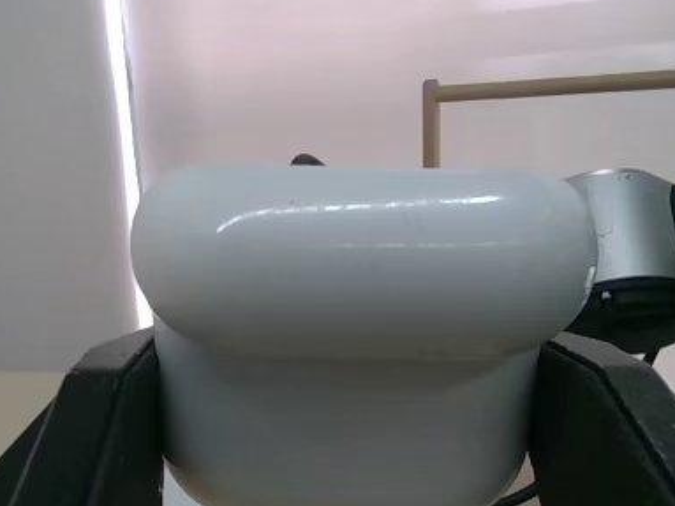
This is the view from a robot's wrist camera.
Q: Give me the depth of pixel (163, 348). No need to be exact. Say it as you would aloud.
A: Nine centimetres
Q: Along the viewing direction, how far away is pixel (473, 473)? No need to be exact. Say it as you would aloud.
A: Nine centimetres
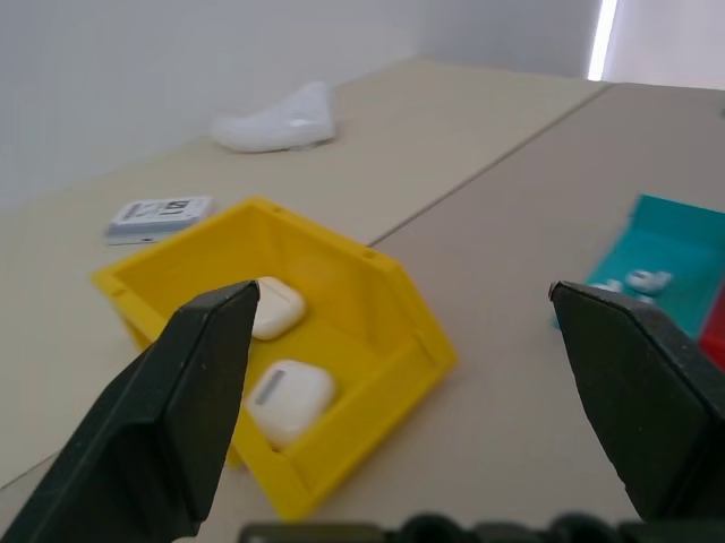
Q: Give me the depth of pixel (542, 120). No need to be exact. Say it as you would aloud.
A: Fifty-nine centimetres
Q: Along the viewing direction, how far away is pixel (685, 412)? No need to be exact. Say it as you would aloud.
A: Six centimetres
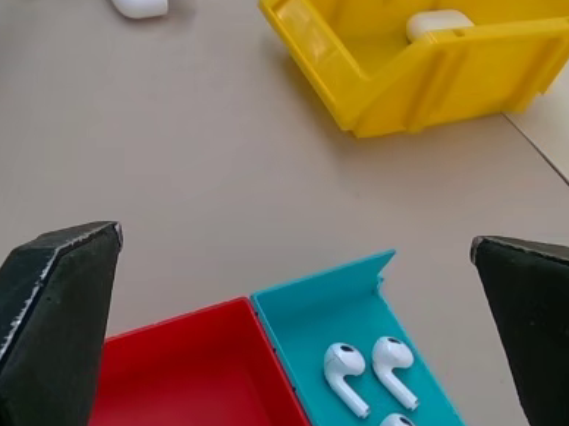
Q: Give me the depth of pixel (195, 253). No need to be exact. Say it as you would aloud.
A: Twenty-six centimetres
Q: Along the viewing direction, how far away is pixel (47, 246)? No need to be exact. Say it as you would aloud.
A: Eight centimetres
